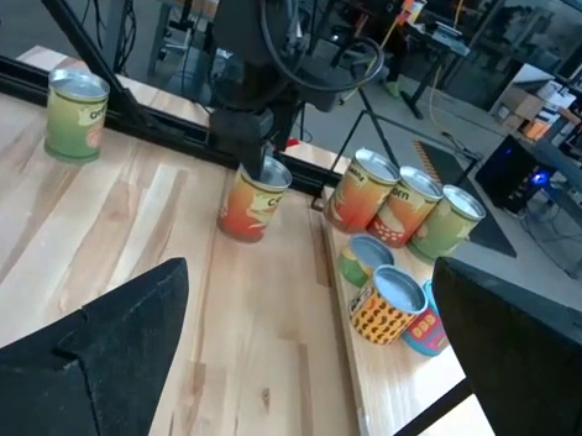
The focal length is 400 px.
spatial distance the silver-lidded can at 78,88 to the silver-topped can at 456,214 ... 51 cm
the silver-topped can at 456,214 depth from viewpoint ... 54 cm
the silver-topped can at 456,214 real width ... 6 cm
the silver-lidded can at 78,88 distance from viewpoint ... 48 cm
